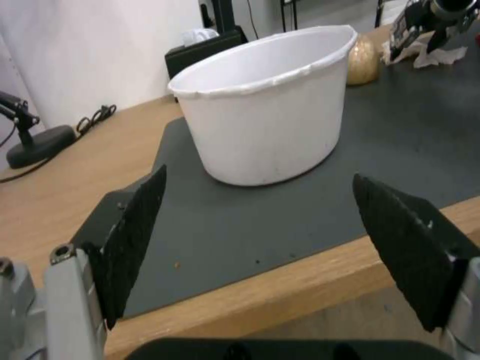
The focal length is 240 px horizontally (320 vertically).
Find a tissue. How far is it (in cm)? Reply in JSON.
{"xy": [434, 52], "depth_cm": 41.6}
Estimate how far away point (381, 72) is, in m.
0.44
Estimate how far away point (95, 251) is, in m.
0.08
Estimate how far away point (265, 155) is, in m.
0.24
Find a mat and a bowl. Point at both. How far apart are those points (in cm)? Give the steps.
Mat: pixel (300, 199), depth ≈ 23.9 cm
Bowl: pixel (270, 115), depth ≈ 22.1 cm
Gap across the image ≈ 6.6 cm
Depth gap = 23.9 − 22.1 = 1.8 cm
Distance = √(gap across the image² + depth gap²) = √(6.6² + 1.8²) = 6.8 cm
